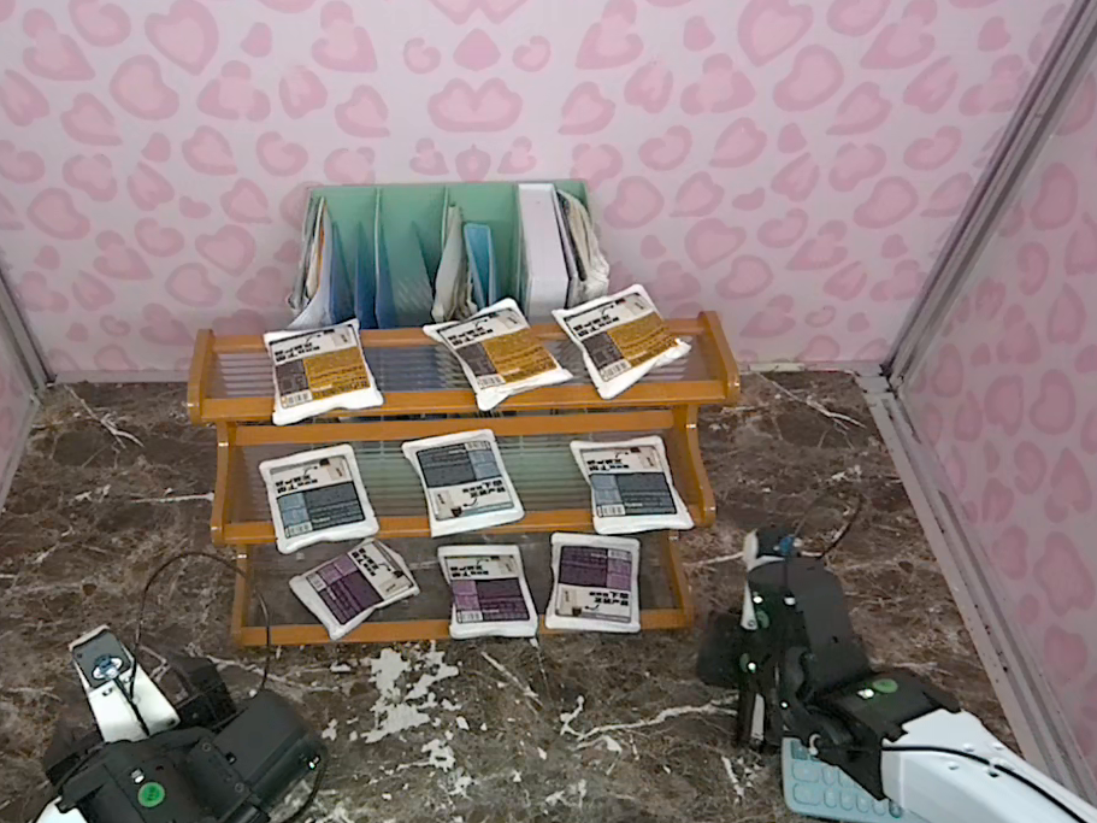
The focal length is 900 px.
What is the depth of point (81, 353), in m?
1.25
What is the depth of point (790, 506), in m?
1.10
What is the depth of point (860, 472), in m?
1.12
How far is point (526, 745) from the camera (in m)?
0.91
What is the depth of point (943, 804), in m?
0.55
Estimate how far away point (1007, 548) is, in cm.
107.2
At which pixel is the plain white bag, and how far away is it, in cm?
(342, 588), 98.4 cm
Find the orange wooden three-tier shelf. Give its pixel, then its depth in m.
(488, 477), 0.913 m
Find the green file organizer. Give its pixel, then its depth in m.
(388, 254), 1.124 m
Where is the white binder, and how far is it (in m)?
(544, 272), 0.964 m
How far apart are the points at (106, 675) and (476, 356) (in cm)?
40.7
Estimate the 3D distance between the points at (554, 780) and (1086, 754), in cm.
56.5
